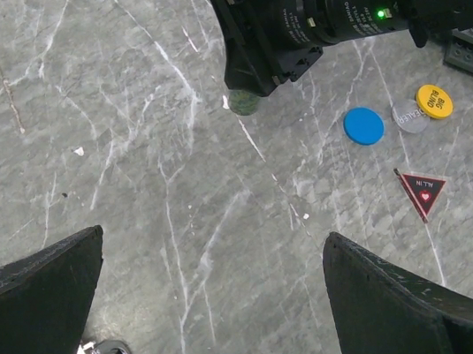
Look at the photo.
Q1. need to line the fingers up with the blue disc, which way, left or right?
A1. right

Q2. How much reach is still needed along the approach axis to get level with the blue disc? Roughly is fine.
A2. 28 cm

